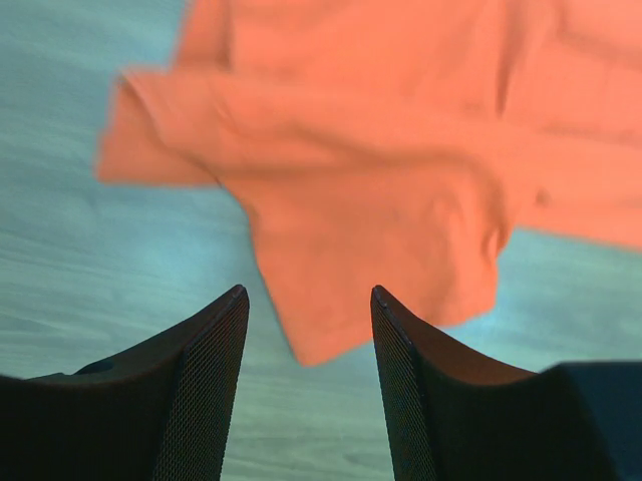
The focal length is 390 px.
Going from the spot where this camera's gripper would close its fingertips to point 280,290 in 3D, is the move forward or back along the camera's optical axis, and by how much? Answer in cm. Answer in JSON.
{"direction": "forward", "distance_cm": 9.0}

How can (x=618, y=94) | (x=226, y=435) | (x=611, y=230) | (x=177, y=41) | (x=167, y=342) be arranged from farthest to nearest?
(x=611, y=230) → (x=618, y=94) → (x=177, y=41) → (x=226, y=435) → (x=167, y=342)

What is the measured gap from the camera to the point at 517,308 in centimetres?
26.8

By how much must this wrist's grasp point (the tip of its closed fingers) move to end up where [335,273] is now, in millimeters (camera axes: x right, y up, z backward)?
(14, 2, -94)

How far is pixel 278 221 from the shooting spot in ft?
0.752

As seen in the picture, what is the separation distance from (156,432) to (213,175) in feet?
0.547

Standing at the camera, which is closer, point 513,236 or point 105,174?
point 105,174

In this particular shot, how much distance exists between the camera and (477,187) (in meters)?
0.231

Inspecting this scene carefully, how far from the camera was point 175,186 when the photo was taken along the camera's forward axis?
22.2 centimetres

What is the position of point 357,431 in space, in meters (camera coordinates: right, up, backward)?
(0.024, -0.133, -0.279)

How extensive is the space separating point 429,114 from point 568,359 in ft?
0.693

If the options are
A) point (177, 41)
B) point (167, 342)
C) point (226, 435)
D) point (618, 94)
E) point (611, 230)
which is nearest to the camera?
point (167, 342)

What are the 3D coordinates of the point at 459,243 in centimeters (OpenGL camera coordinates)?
(8.4, 0.1, -24.3)

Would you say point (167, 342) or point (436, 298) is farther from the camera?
point (436, 298)

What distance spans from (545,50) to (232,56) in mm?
171

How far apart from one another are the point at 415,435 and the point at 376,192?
0.170 m

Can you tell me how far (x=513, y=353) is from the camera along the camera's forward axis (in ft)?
0.910

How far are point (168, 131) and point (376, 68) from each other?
110mm

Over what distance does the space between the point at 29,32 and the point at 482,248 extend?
274 millimetres

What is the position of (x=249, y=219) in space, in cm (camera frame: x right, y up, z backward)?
(-4.4, 1.5, -23.0)

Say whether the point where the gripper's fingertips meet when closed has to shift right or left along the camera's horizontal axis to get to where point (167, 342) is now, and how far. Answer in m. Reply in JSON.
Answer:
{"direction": "left", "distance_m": 0.030}

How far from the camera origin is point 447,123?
0.210 metres

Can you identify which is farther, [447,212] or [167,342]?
[447,212]

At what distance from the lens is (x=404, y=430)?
8.4 cm

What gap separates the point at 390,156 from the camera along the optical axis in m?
0.216

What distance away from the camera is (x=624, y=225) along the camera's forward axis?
0.255 metres

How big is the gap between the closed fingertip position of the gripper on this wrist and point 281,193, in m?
0.089
